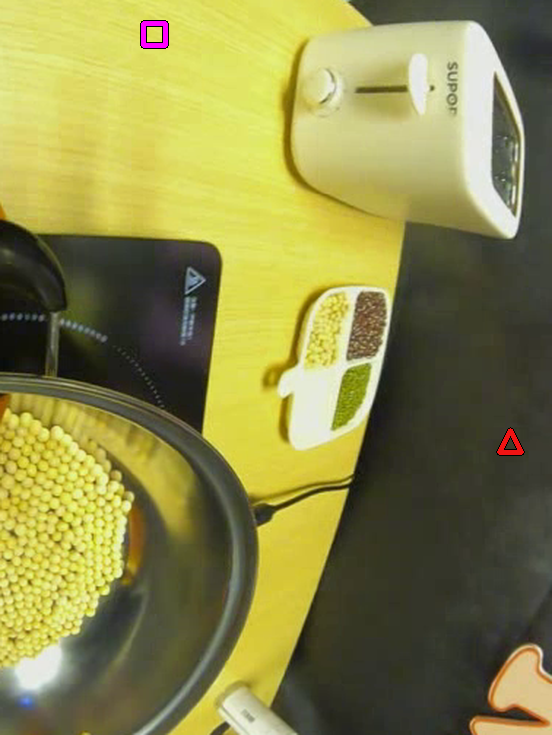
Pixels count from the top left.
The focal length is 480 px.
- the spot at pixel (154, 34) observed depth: 19.9 centimeters
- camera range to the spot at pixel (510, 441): 42.0 centimeters
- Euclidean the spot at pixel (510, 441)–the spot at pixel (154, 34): 48.6 centimeters
